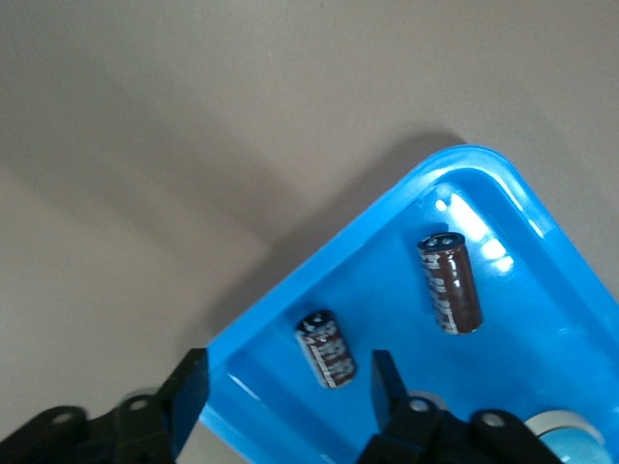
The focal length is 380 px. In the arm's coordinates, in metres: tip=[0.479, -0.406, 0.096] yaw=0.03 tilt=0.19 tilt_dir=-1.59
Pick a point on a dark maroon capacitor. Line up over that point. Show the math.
Dark maroon capacitor: pixel (443, 253)
Spot straight below the gripper: (296, 304)
Error right in the image ≈ 0.089 m
Error up in the image ≈ 0.031 m
Image right, in the arm's axes = (cos(yaw), sin(yaw)) = (cos(0.03), sin(0.03)) = (1.000, 0.030)
Image up, in the arm's axes = (-sin(yaw), cos(yaw)) = (-0.030, 1.000)
Move = error right × image right + error up × image up = 0.089 × (1.000, 0.030) + 0.031 × (-0.030, 1.000) = (0.088, 0.034) m
New position = tip + move = (0.479, -0.406) + (0.088, 0.034) = (0.567, -0.372) m
Length of the move = √(0.088² + 0.034²) = 0.094 m
Lined up before the move (within 0.02 m)? 0.094 ≥ 0.02, so no
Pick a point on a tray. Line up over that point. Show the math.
Tray: pixel (543, 353)
Spot straight below the gripper: (296, 304)
Error right in the image ≈ 0.178 m
Error up in the image ≈ -0.057 m
Image right, in the arm's axes = (cos(yaw), sin(yaw)) = (cos(0.03), sin(0.03)) = (1.000, 0.030)
Image up, in the arm's axes = (-sin(yaw), cos(yaw)) = (-0.030, 1.000)
Move = error right × image right + error up × image up = 0.178 × (1.000, 0.030) + (-0.057) × (-0.030, 1.000) = (0.180, -0.052) m
New position = tip + move = (0.479, -0.406) + (0.180, -0.052) = (0.659, -0.458) m
Length of the move = √(0.180² + (-0.052)²) = 0.187 m
Lined up before the move (within 0.02 m)? 0.187 ≥ 0.02, so no
